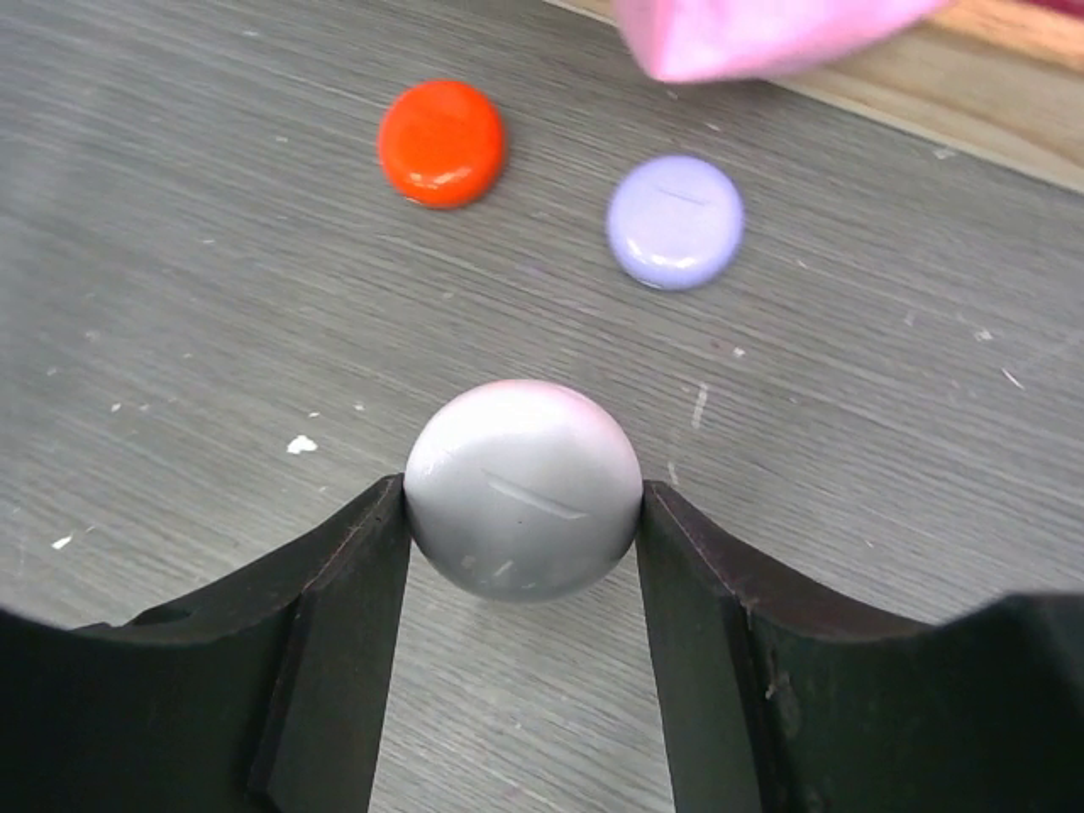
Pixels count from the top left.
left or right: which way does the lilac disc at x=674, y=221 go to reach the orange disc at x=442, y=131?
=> Left
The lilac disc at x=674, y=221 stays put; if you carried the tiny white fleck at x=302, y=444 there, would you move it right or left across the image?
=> Right
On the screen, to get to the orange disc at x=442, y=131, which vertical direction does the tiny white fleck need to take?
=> Up
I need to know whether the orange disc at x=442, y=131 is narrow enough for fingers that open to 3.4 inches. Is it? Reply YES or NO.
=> YES
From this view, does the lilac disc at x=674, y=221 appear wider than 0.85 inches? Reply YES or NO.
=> YES
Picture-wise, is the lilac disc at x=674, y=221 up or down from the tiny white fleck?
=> Up
